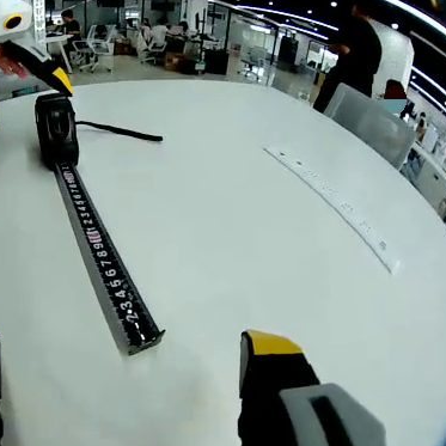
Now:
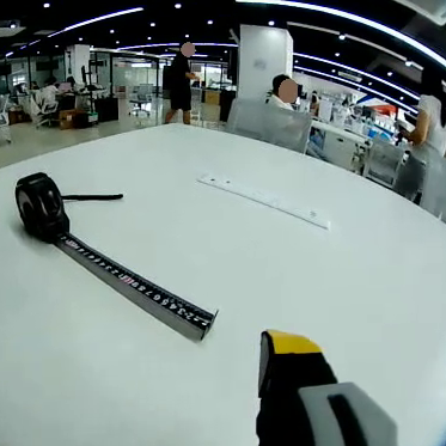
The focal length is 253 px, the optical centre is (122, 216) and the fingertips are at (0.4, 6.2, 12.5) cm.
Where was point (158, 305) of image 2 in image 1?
[105, 285]
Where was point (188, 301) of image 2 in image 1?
[141, 297]
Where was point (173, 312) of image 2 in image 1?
[116, 304]
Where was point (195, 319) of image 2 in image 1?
[136, 325]
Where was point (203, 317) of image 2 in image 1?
[146, 328]
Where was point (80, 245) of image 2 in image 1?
[76, 180]
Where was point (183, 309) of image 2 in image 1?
[131, 303]
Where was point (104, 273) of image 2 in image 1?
[76, 220]
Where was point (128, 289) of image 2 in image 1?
[87, 249]
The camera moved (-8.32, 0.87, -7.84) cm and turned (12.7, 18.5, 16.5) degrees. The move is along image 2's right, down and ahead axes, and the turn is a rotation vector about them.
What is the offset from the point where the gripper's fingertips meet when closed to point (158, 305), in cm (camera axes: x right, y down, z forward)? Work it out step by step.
In image 1: (105, 285)
Lens distortion: small
Corrected for the turn = (105, 285) rotated by (-12.7, -18.5, -16.5) degrees = (47, 373)
Shift in x = 47 - 158 = -111 px
Pixels from centre = 47 - 122 = -75 px
Depth = (focal length * move right - pixels from centre * move ahead) / shift = (253 * (-8.32) - (-75) * (-7.84)) / (-111) = (-2104.96 - 588) / (-111) = -2692.96 / (-111) = 24.3 cm
Right of the camera ≈ 3.6 cm
Down from the camera ≈ 8.9 cm
From the fingertips = (right, down, depth) - fingertips = (3.6, 8.9, 24.3) - (0.4, 6.2, 12.5) = (3.2, 2.7, 11.8) cm
Would closing now pinch that exact spot? no
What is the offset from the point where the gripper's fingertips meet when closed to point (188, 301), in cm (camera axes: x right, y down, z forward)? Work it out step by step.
In image 1: (141, 297)
Lens distortion: small
Corrected for the turn = (141, 297) rotated by (-12.7, -18.5, -16.5) degrees = (91, 368)
Shift in x = 91 - 188 = -97 px
Pixels from centre = 91 - 122 = -31 px
Depth = (focal length * move right - pixels from centre * move ahead) / shift = (253 * (-8.32) - (-31) * (-7.84)) / (-97) = (-2104.96 - 243.04) / (-97) = -2348 / (-97) = 24.2 cm
Right of the camera ≈ 6.7 cm
Down from the camera ≈ 8.7 cm
From the fingertips = (right, down, depth) - fingertips = (6.7, 8.7, 24.2) - (0.4, 6.2, 12.5) = (6.3, 2.5, 11.7) cm
Would closing now pinch that exact spot? no
